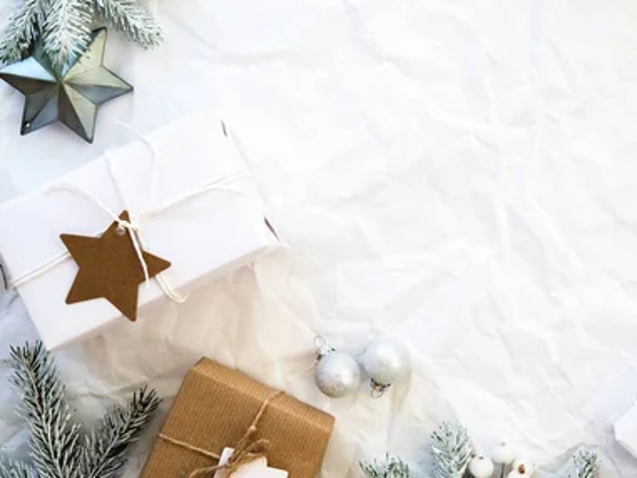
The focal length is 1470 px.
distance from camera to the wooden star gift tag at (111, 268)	103.8 centimetres
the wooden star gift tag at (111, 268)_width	7.3 centimetres
